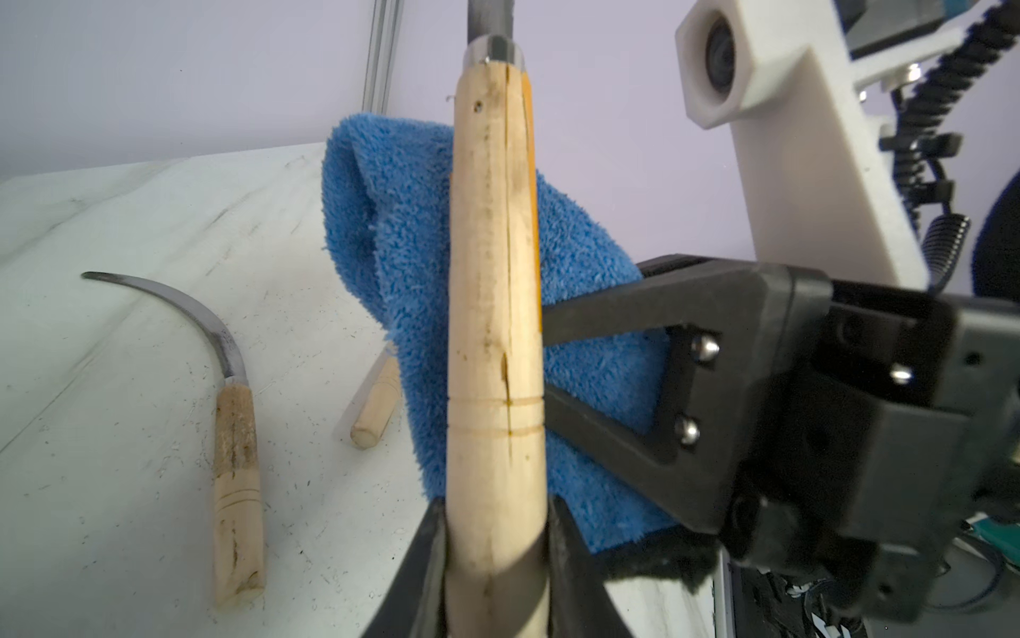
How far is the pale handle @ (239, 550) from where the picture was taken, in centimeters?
19.1

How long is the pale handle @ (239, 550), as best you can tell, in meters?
0.126

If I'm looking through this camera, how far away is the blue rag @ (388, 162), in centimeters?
10.2

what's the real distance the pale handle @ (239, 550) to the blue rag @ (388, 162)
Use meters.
0.211

